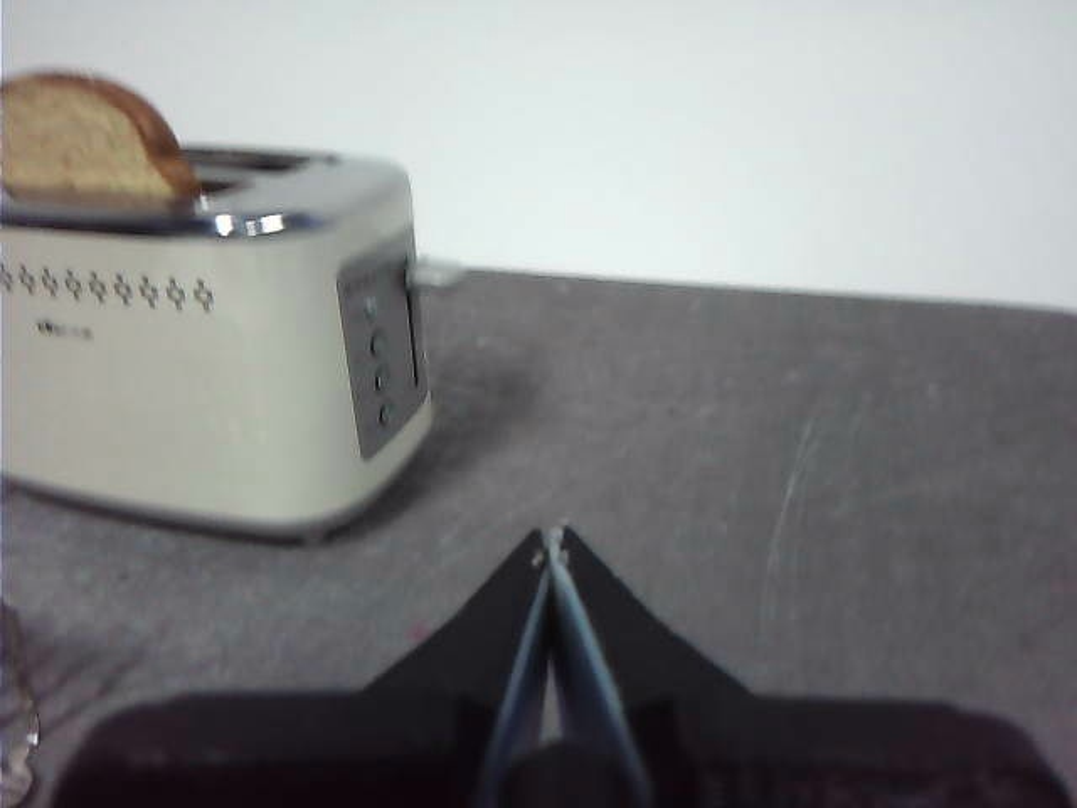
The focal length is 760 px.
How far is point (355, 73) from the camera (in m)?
0.747
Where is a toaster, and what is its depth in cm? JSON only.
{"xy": [219, 335], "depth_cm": 33.6}
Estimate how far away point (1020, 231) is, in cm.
68.2
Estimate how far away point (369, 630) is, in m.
0.350
